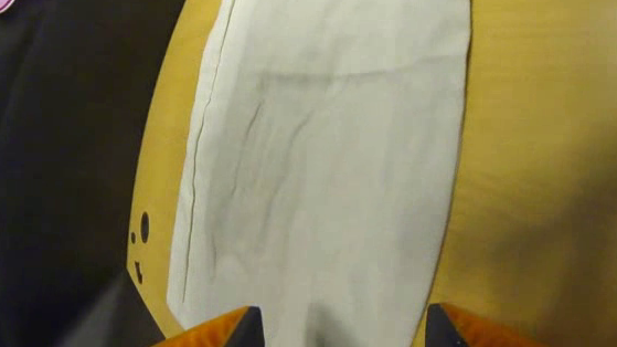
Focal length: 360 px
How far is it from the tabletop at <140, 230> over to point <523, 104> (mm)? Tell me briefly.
That's roughly 572 mm.

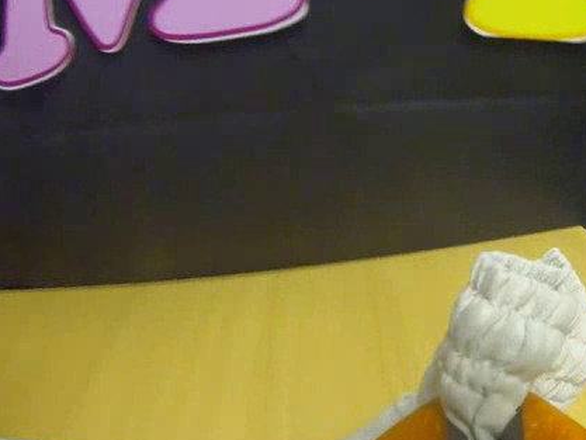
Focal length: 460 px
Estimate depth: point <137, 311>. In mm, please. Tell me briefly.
About 615 mm from the camera.

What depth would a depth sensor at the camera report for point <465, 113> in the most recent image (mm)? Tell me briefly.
479 mm.

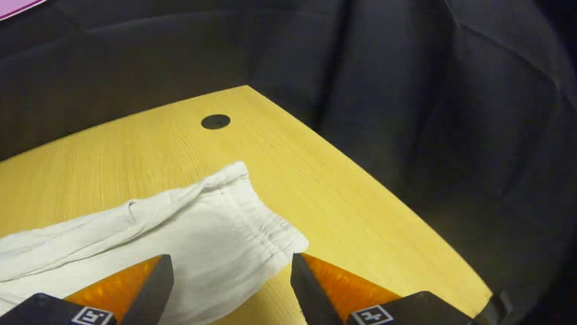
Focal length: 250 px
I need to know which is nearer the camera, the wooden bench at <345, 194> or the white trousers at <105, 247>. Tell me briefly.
I'd say the white trousers.

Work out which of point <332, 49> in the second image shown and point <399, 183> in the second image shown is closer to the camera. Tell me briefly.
Point <332, 49> in the second image shown, I think.

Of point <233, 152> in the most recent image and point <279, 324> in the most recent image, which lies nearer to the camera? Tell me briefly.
Point <279, 324> in the most recent image.

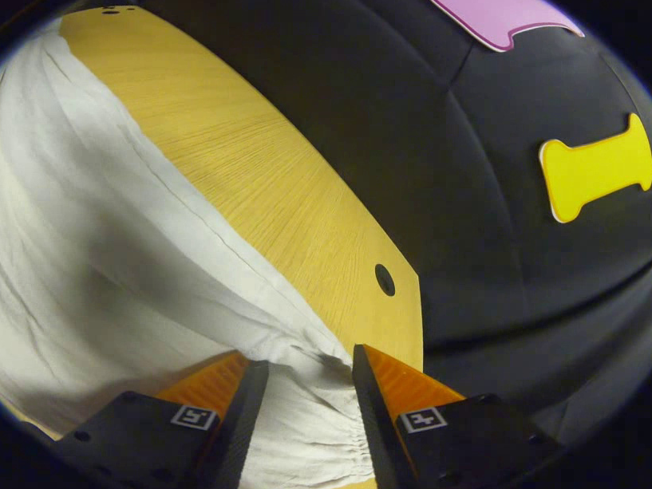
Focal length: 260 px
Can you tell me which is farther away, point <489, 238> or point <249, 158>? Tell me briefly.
Point <489, 238> is further away.

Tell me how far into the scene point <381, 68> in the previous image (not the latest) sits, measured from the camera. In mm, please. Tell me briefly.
507 mm or so.

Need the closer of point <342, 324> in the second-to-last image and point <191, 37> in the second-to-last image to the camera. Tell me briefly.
Point <342, 324> in the second-to-last image is the nearer one.

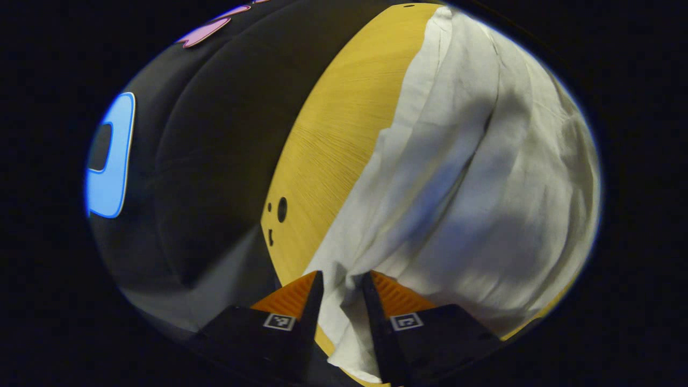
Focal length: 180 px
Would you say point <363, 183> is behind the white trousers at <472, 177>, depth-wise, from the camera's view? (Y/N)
Y.

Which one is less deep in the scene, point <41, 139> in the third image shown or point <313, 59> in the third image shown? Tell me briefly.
It looks like point <41, 139> in the third image shown is nearer.

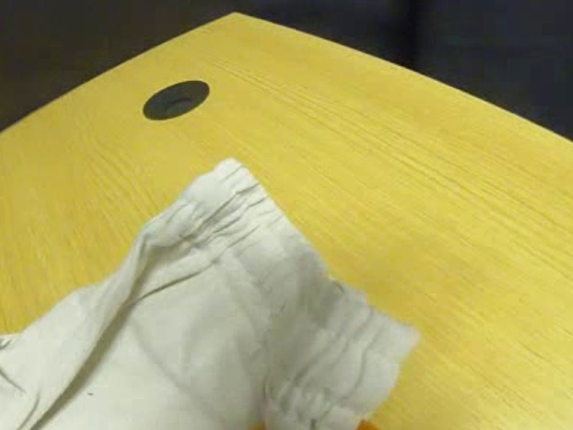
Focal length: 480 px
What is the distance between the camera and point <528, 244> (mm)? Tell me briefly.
The depth is 204 mm.

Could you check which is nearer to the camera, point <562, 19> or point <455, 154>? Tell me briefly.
It's point <455, 154>.

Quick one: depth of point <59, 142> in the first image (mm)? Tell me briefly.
Estimated at 478 mm.

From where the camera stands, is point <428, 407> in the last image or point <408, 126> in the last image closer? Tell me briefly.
I'd say point <428, 407> in the last image.

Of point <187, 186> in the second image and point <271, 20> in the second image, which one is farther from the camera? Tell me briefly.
Point <187, 186> in the second image is further away.

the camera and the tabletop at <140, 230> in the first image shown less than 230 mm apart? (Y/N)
N.

